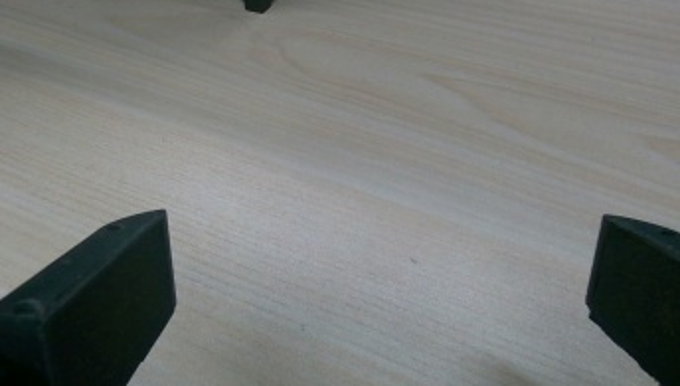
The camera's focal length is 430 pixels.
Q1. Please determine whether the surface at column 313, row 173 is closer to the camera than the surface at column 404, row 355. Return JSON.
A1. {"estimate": false}

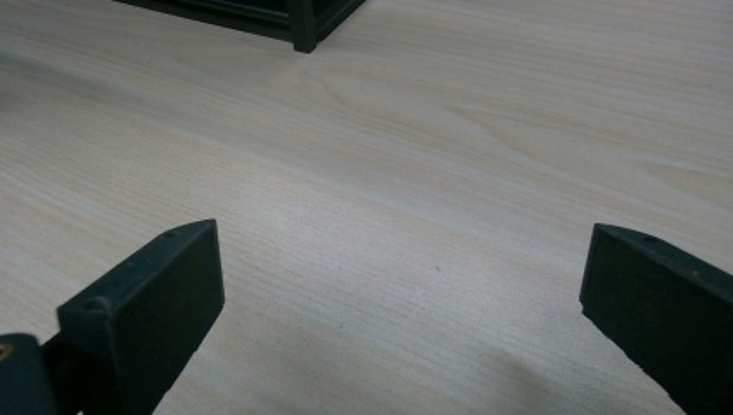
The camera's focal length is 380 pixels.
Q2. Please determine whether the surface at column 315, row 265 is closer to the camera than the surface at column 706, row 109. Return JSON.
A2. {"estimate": true}

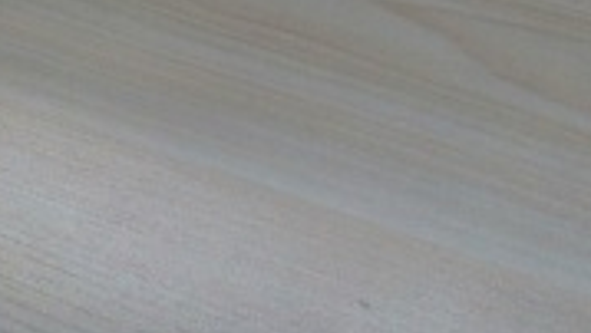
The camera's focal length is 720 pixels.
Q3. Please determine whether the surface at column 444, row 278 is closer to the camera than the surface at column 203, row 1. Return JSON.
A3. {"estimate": true}

